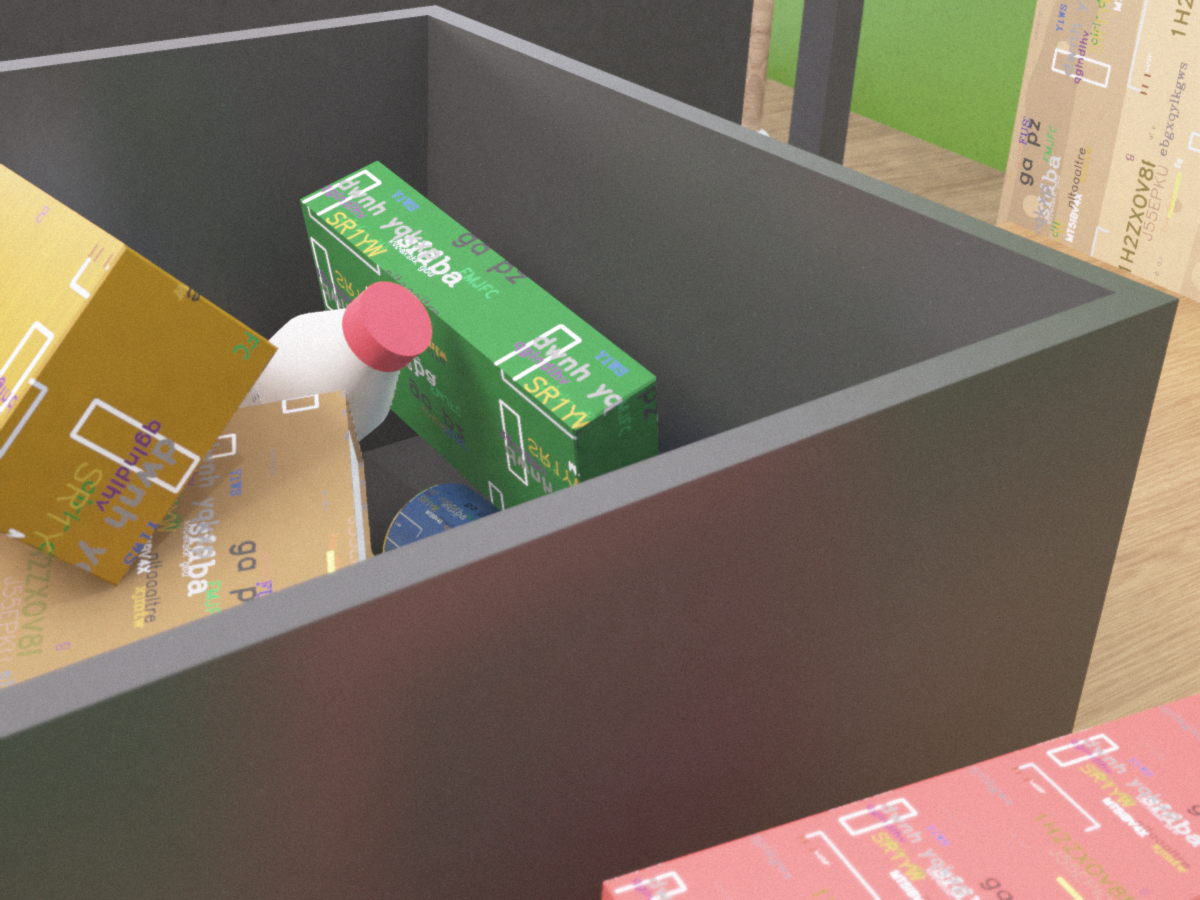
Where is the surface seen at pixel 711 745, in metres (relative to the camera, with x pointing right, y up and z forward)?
(0.029, -0.077, 0.419)

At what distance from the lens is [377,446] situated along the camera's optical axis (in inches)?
32.19

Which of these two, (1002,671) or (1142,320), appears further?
(1002,671)

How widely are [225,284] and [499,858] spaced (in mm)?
408

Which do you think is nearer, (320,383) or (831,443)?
(831,443)

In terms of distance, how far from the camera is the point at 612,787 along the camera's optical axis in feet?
1.308

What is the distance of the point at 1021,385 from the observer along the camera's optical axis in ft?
1.456

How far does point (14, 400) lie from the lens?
0.451 m

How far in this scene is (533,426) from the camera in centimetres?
58.2

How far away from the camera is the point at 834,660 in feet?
1.446

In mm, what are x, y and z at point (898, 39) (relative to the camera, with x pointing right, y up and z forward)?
(678, 933, 3636)

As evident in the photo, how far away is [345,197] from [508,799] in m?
0.346

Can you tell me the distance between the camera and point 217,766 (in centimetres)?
31.2

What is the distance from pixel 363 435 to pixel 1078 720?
31.3cm

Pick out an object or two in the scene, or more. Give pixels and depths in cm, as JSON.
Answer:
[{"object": "box", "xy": [487, 349], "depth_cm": 58.6}]

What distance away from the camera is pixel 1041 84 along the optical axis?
3.672ft

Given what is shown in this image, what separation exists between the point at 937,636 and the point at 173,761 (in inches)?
9.70

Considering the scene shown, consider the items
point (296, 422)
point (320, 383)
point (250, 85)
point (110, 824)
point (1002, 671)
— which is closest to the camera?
point (110, 824)
